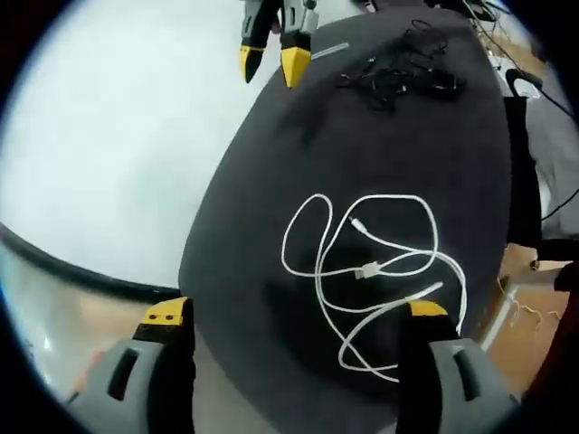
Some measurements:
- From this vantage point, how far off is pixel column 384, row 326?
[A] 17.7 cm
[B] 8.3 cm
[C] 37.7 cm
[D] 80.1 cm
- [A]
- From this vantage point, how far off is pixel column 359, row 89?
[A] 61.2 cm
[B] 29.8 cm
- [B]
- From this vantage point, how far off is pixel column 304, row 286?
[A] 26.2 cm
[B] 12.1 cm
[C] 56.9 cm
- [A]
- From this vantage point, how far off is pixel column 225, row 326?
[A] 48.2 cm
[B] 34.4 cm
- [B]
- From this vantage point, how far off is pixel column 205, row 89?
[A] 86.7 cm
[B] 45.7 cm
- [B]
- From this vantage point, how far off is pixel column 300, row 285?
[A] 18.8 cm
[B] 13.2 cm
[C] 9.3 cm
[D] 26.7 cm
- [D]
